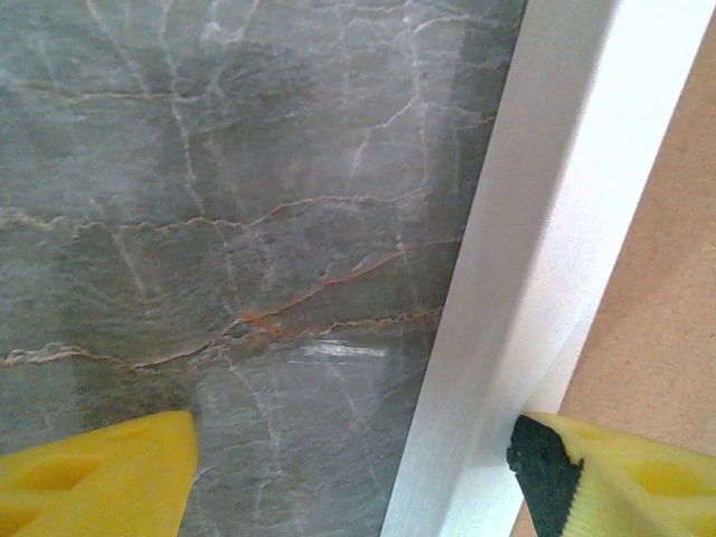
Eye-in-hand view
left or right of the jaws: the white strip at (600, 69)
Right.
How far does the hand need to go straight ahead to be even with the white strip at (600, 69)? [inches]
Roughly 0.3 in.
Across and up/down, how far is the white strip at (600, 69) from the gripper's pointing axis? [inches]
Right by 1.5 in and up by 2.8 in.
